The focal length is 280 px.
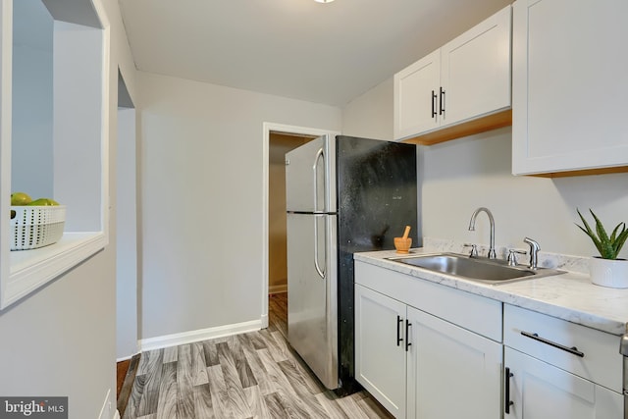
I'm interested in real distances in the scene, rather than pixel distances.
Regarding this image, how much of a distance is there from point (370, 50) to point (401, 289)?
1754mm

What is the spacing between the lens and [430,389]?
1.34 m

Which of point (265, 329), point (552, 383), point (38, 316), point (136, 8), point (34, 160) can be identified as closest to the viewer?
point (38, 316)

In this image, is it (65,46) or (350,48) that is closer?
(65,46)

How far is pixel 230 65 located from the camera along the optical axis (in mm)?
2363

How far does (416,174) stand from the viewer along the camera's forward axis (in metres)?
2.24

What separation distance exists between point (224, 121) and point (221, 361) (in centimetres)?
216

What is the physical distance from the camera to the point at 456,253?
1920 mm

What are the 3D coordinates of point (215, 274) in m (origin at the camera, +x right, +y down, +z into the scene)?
(-0.95, 0.63, 2.71)

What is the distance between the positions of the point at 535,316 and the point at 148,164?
278cm

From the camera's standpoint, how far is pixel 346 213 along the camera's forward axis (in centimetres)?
186

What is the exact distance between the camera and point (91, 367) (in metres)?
1.18

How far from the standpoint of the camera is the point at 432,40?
2010 mm

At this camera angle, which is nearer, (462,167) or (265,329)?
(462,167)

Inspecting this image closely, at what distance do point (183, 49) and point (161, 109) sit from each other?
62 cm

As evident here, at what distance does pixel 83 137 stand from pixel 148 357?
192 centimetres

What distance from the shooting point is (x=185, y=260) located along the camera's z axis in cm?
259

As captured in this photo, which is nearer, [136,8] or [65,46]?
[65,46]

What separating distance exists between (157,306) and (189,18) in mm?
2282

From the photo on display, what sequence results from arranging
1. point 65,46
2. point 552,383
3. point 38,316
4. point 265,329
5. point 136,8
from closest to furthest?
point 38,316 < point 552,383 < point 65,46 < point 136,8 < point 265,329

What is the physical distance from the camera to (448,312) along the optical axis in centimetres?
126

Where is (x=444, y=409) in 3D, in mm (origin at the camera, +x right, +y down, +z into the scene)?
(592, 905, 1269)

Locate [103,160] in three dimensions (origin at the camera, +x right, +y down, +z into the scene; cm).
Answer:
(-97, -23, 130)
